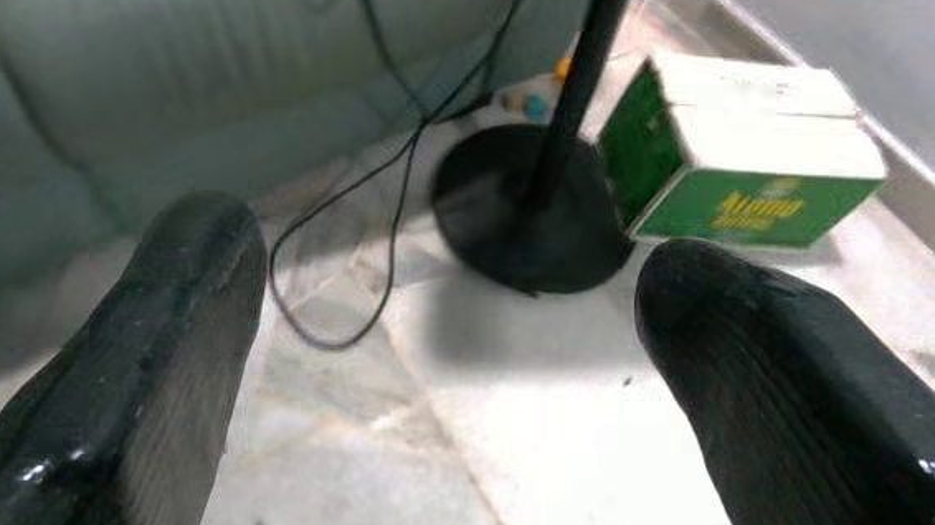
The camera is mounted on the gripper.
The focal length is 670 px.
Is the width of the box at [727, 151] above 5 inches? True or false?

true

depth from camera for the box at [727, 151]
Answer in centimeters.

~80.0 centimeters

